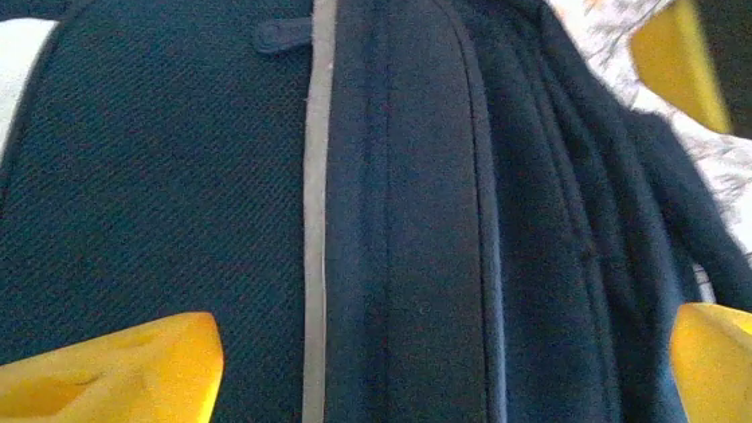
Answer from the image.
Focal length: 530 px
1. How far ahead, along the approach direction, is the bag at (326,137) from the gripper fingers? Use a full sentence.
Along the gripper's pointing direction, the bag at (326,137) lies ahead of the fingertips by 7.7 cm.
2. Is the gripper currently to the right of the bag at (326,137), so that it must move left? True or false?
True
